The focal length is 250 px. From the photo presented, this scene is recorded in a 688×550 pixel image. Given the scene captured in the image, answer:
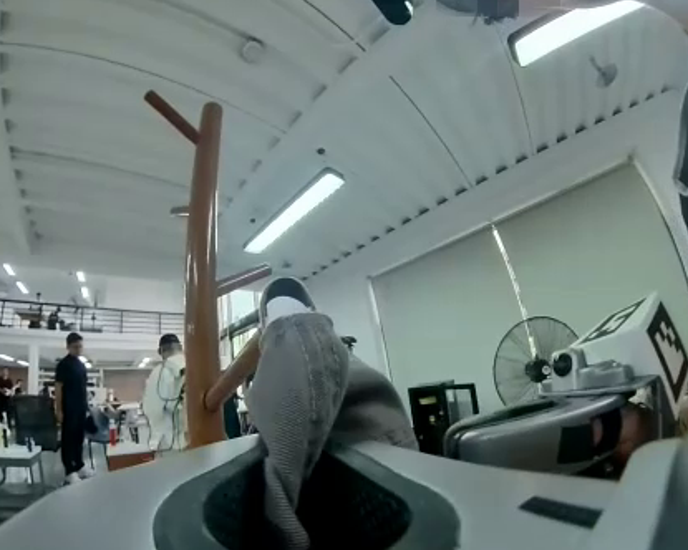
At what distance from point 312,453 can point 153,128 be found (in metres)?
1.948

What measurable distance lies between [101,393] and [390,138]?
5.813 m

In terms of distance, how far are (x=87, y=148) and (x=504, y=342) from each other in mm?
3256

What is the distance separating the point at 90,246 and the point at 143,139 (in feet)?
5.370

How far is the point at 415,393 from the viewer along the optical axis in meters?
2.335

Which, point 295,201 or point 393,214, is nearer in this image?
point 295,201

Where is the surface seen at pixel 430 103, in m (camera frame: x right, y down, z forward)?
(0.634, -1.204, 1.619)

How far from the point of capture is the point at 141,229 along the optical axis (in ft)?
6.613

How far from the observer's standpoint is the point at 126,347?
3.611 meters

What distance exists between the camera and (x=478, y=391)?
8.460 ft

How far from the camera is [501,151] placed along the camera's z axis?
2.186 metres

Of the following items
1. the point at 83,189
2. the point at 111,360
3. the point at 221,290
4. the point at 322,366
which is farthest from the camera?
the point at 111,360

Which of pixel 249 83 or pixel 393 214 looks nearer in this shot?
pixel 249 83

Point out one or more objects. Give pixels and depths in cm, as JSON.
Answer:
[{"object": "cap", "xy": [307, 375], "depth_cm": 8.6}, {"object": "rack", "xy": [203, 284], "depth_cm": 21.5}]

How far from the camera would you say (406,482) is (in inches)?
2.38

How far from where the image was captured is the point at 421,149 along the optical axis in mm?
2041

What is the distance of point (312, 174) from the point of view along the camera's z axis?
2.055m

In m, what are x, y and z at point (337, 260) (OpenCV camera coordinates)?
(-0.095, -0.213, 3.774)
